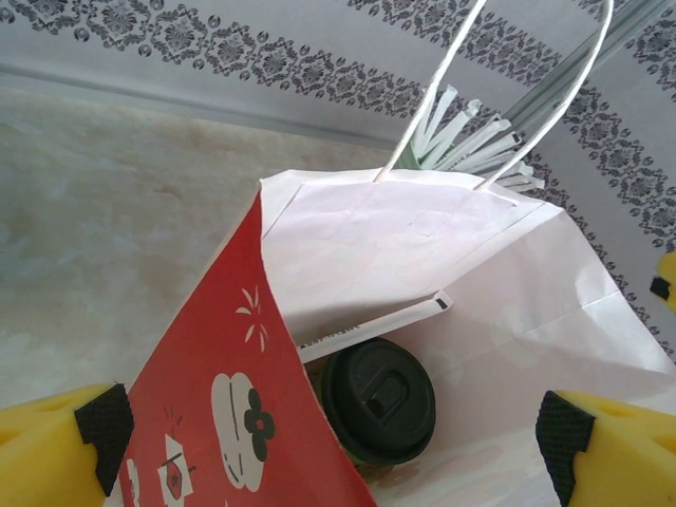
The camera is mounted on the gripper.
Taking depth into account, the takeout coffee at (378, 399) and the white wrapped stick at (370, 325) are 5.2 cm apart.
The scene depth at the spot at pixel (86, 276) is 33.7 cm.
From the viewpoint of this photo, the takeout coffee at (378, 399) is 27.7 cm away.
In this image, the depth of the spot at pixel (267, 251) is roughly 17.1 cm.
Judging by eye, the white wrapped stick at (370, 325) is 30.2 cm from the camera.
In camera coordinates, the spot at pixel (230, 210) has a depth of 45.4 cm.
Along the camera's viewing axis, the spot at pixel (283, 312) is 25.1 cm out.
